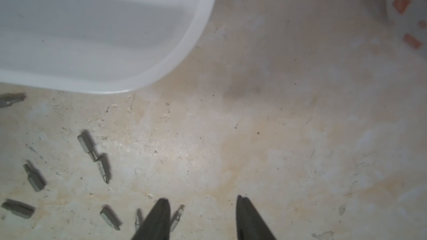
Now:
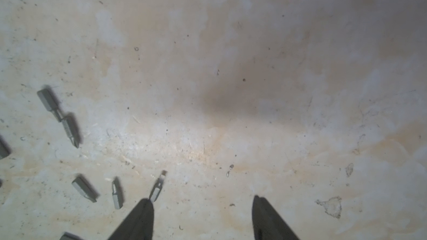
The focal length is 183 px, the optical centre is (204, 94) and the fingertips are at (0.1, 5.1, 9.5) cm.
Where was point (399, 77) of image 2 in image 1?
[387, 137]
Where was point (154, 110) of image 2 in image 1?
[178, 154]
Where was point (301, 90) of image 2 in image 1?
[306, 143]
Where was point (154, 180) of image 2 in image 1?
[173, 212]
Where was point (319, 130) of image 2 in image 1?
[318, 176]
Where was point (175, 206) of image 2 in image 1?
[189, 235]
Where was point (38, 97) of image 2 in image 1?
[76, 139]
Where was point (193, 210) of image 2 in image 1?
[204, 238]
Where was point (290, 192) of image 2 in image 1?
[290, 226]
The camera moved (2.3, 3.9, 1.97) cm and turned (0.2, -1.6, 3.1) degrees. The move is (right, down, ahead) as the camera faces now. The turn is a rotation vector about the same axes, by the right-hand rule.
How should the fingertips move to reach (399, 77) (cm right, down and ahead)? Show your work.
In image 1: (387, 137)
Lens distortion: small, but non-square pixels can throw off triangulation
Depth ~ 13.8 cm
Right of the camera = (x - centre x) * depth / focal length = (399 - 204) * 13.8 / 183 = 14.7 cm
Down from the camera = (y - centre y) * depth / focal length = (77 - 94) * 13.8 / 183 = -1.3 cm
Offset = (right, down, depth) - fingertips = (14.7, -1.3, 13.8) - (0.1, 5.1, 9.5) = (14.6, -6.4, 4.3) cm
Between the fingers? no
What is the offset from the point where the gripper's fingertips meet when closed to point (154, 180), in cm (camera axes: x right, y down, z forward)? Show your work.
In image 1: (173, 212)
Lens distortion: small, but non-square pixels can throw off triangulation
Depth ~ 15.4 cm
Right of the camera ~ -4.2 cm
Down from the camera ~ 6.8 cm
Offset = (right, down, depth) - fingertips = (-4.2, 6.8, 15.4) - (0.1, 5.1, 9.5) = (-4.3, 1.7, 5.9) cm
Between the fingers? no
